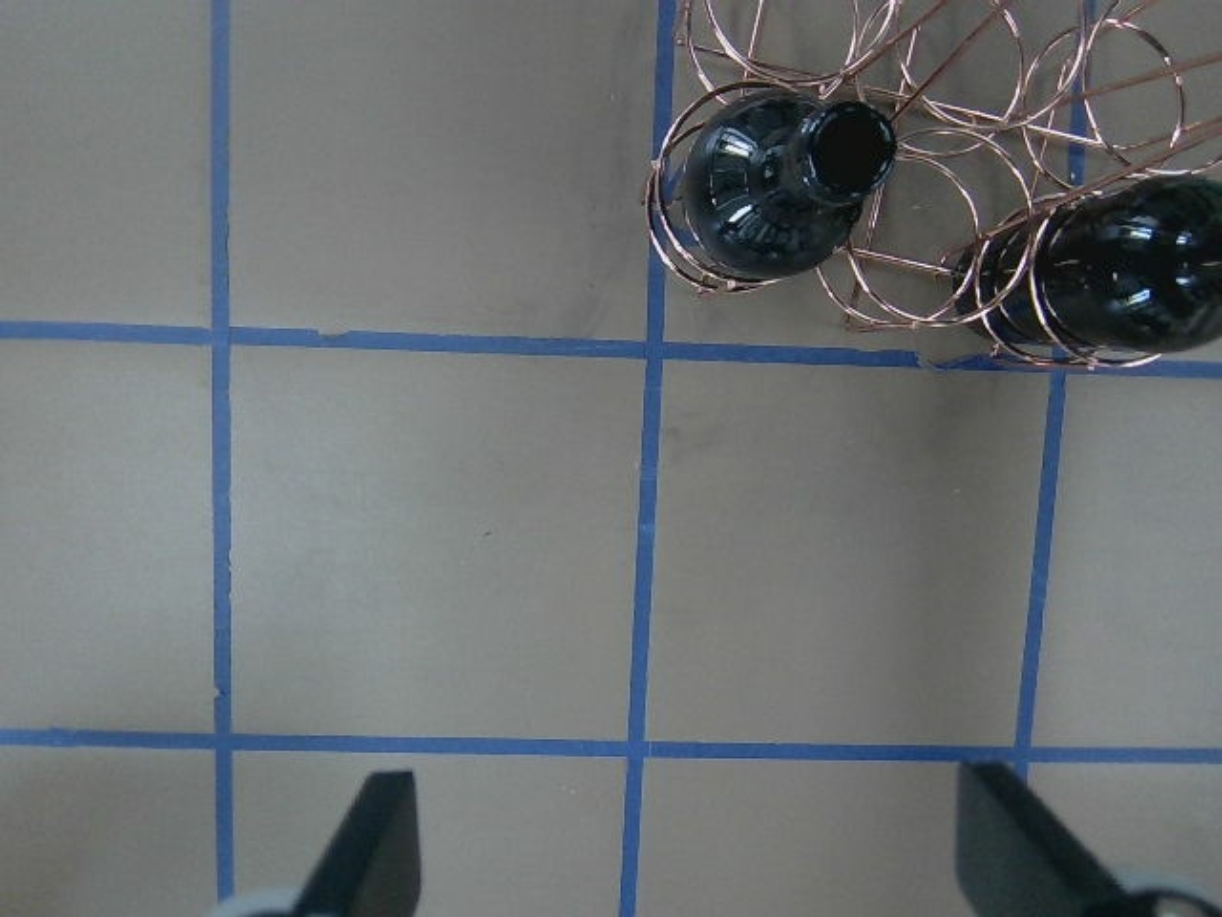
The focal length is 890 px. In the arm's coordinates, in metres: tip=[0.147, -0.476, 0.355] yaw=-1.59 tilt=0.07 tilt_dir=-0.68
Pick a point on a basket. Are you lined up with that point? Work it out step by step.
Basket: pixel (896, 268)
Where the gripper would land: (612, 524)
Offset right in the picture ≈ 0.165 m
Offset up in the picture ≈ 0.142 m
Picture right, in the arm's axes = (cos(yaw), sin(yaw)) = (cos(-1.59), sin(-1.59)) = (-0.019, -1.000)
Picture up, in the arm's axes = (-sin(yaw), cos(yaw)) = (1.000, -0.019)
Move = offset right × picture right + offset up × picture up = 0.165 × (-0.019, -1.000) + 0.142 × (1.000, -0.019) = (0.139, -0.168) m
Target = tip + move = (0.147, -0.476) + (0.139, -0.168) = (0.286, -0.644) m
Length of the move = √(0.139² + (-0.168)²) = 0.218 m
Lined up (within 0.02 m)? 0.218 ≥ 0.02, so no
